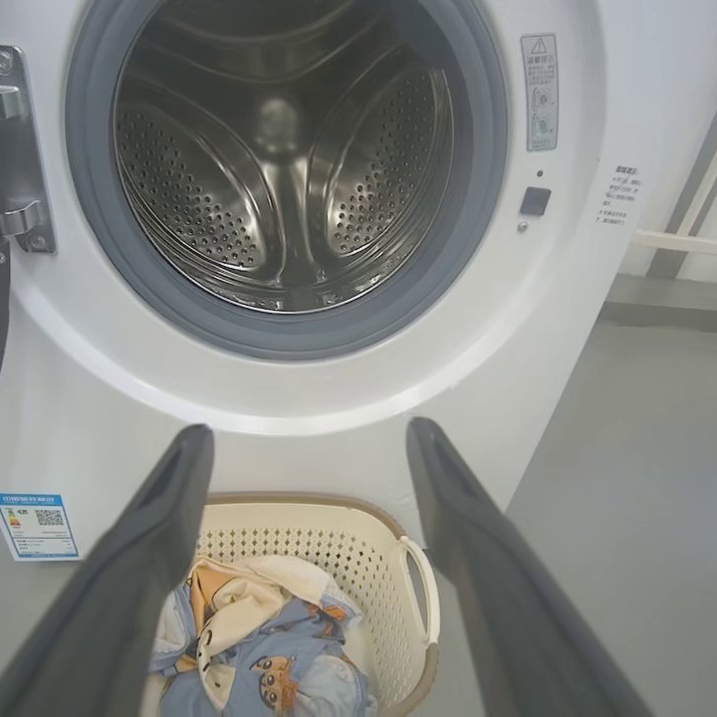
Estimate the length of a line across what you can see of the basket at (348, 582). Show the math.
Physical size ≈ 22.7 cm
Edge pixels: (248, 494), (437, 661)
Apparent size = √((437 − 248)² + (661 − 494)²) = 252 px
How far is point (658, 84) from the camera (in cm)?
34.2
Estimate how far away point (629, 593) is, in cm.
59.7
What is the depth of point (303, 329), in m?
0.44
